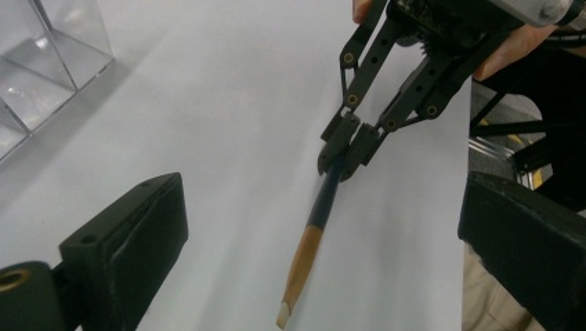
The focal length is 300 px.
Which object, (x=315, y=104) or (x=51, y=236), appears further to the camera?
(x=315, y=104)

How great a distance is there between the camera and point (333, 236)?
21.2cm

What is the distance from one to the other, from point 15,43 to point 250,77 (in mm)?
152

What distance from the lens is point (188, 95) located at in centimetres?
23.6

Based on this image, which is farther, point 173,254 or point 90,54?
point 90,54

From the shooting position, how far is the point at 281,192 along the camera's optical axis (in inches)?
8.57

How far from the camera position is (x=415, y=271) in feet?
0.71

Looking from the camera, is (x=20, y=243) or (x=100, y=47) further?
(x=100, y=47)

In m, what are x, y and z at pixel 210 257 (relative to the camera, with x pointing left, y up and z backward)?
(0.051, -0.057, -0.184)

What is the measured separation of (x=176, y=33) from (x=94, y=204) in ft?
0.54

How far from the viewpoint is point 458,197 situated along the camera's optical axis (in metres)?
0.26

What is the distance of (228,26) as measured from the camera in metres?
0.28

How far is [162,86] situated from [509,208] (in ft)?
0.77

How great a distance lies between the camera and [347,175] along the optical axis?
0.19m

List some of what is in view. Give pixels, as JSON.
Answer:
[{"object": "slim stick", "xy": [318, 228]}]

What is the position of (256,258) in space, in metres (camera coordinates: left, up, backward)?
(0.024, -0.059, -0.191)

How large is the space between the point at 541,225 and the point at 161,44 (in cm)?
27.6

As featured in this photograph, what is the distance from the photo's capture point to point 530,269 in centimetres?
6.8
